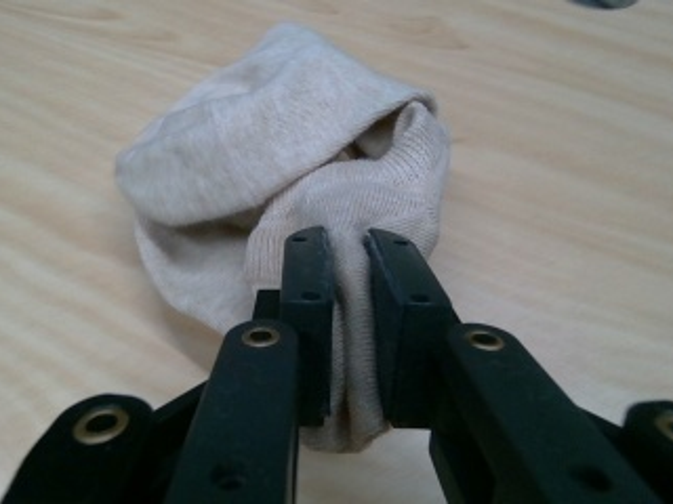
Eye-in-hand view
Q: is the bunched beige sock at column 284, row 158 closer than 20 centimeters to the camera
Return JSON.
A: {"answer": true}
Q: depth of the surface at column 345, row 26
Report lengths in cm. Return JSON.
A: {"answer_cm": 22.7}
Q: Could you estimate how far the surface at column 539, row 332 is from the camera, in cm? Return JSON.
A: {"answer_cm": 14.8}
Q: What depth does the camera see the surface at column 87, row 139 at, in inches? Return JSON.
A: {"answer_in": 7.1}
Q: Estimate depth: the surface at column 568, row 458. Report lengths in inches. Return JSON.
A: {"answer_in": 1.9}
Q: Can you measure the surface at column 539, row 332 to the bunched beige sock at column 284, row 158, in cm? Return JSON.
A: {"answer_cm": 9.8}
